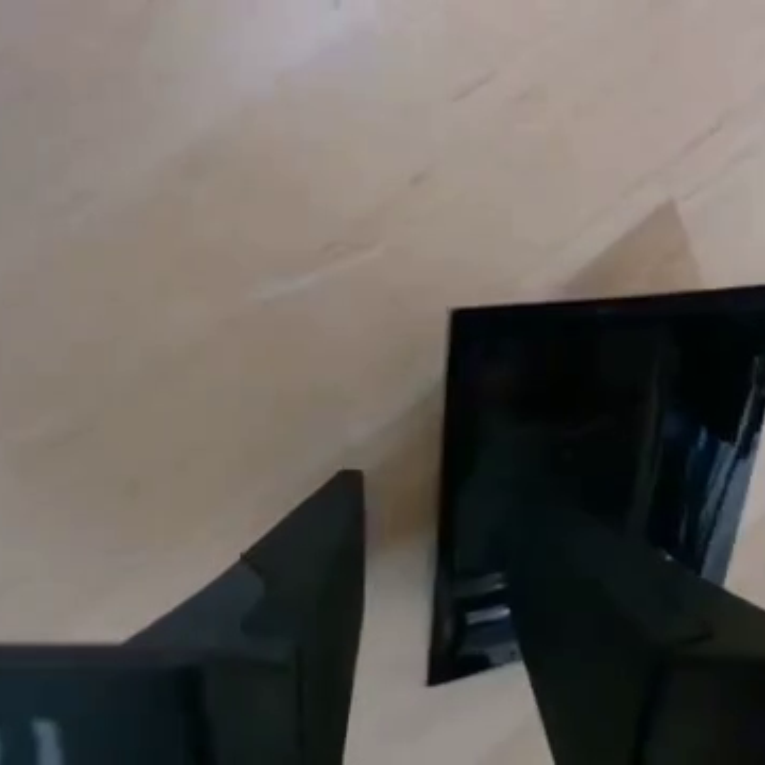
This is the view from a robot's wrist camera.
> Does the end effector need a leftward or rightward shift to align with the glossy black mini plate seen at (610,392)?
Right
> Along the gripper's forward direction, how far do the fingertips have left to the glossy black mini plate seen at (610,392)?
Approx. 17 mm
